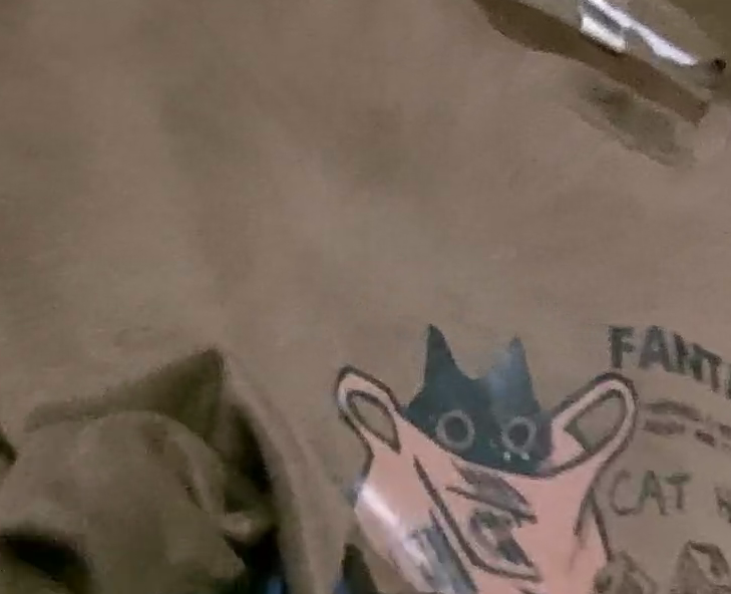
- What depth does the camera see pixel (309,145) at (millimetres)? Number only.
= 216
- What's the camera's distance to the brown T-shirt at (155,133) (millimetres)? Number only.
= 193
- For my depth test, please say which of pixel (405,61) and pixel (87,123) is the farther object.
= pixel (405,61)
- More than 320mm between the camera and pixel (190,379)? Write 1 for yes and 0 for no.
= 0
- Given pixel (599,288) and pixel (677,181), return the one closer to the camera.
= pixel (599,288)
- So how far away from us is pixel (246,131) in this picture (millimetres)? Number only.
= 208
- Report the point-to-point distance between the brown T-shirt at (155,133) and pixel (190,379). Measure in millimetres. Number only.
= 79
